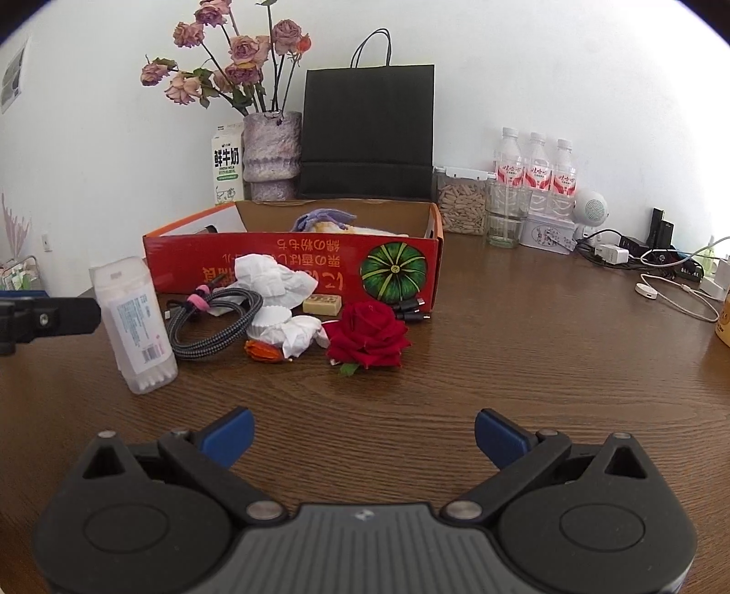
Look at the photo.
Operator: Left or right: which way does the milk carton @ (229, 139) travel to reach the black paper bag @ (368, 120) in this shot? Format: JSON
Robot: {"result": "right"}
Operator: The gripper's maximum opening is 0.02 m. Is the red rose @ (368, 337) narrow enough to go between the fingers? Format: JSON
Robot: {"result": false}
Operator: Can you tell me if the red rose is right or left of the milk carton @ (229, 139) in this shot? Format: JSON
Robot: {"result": "right"}
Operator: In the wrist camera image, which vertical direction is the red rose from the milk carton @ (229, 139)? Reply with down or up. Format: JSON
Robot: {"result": "down"}
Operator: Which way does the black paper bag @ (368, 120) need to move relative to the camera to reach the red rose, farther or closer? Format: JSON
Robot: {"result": "closer"}
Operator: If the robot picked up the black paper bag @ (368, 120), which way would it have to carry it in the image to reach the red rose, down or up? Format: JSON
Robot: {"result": "down"}
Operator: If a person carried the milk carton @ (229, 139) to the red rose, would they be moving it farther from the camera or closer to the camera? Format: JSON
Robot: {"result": "closer"}
